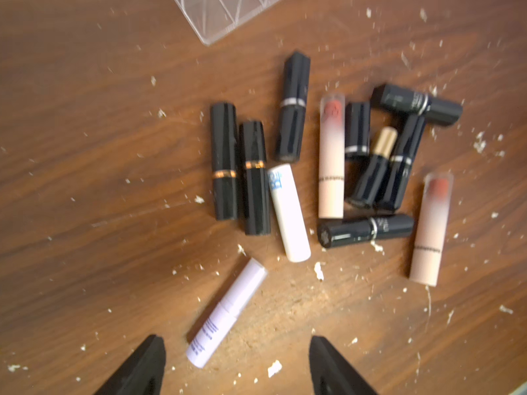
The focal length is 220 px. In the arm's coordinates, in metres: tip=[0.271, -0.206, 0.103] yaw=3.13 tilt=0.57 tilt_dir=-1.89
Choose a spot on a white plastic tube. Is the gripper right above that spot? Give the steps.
White plastic tube: at (226, 313)
Spot straight below the gripper: (214, 290)
Offset right in the image ≈ 0.007 m
Offset up in the image ≈ -0.012 m
Image right, in the arm's axes = (cos(yaw), sin(yaw)) = (cos(3.13), sin(3.13)) = (-1.000, 0.012)
Image up, in the arm's axes = (-sin(yaw), cos(yaw)) = (-0.012, -1.000)
Move = offset right × image right + offset up × image up = 0.007 × (-1.000, 0.012) + (-0.012) × (-0.012, -1.000) = (-0.007, 0.012) m
Goal = tip + move = (0.271, -0.206) + (-0.007, 0.012) = (0.264, -0.194) m
Distance to move = √((-0.007)² + 0.012²) = 0.014 m
Lined up (within 0.02 m)? 0.014 < 0.02, so yes
